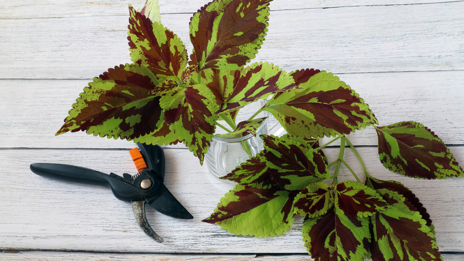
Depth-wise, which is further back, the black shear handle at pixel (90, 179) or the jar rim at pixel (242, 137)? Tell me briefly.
The black shear handle is the farther one.
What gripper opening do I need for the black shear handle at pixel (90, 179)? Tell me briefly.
About 1.7 centimeters.
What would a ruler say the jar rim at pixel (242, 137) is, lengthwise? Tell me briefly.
Best guess, 5.4 centimeters.
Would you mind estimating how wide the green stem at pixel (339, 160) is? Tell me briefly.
I'd put it at 0.5 centimeters.
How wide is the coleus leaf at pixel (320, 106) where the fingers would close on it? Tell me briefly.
About 5.9 centimeters.
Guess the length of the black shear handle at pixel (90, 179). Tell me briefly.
13.5 centimeters end to end.
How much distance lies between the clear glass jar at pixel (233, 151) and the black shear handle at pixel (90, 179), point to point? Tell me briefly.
My estimate is 17.0 centimeters.
